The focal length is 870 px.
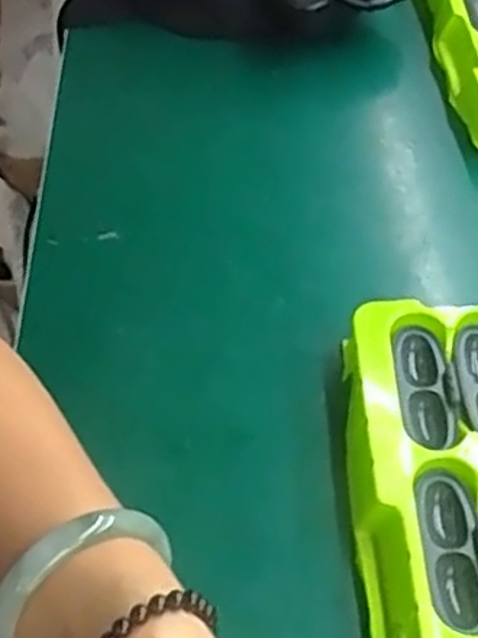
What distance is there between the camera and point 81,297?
45.5 centimetres

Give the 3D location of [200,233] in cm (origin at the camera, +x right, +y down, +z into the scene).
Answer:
(-2.2, -4.9, 49.5)

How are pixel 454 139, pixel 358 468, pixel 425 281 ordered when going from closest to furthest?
pixel 358 468
pixel 425 281
pixel 454 139

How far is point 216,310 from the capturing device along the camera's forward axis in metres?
0.46

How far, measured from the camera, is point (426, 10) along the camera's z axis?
0.61m

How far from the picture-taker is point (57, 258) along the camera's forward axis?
47.4 centimetres

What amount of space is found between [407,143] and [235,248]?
14.3 centimetres

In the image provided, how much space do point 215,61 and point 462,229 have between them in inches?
8.53

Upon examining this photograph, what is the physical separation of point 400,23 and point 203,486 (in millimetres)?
362

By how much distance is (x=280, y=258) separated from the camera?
487mm

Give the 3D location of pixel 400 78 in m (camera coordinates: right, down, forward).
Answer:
(0.110, -0.164, 0.578)

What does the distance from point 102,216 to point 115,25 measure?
203 mm

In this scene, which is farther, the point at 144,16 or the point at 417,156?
the point at 144,16

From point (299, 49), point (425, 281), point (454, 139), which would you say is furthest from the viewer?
point (299, 49)

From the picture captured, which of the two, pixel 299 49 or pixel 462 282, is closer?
pixel 462 282

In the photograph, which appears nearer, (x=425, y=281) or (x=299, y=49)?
(x=425, y=281)

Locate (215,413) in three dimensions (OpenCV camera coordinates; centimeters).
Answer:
(-1.1, 4.4, 41.8)

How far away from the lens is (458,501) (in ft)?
1.18

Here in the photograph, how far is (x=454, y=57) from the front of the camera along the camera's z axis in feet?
1.82

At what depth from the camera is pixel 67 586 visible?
0.28 metres

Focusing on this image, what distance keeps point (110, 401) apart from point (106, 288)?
0.234ft

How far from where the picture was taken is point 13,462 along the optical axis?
1.052 feet

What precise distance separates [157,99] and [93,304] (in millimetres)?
189
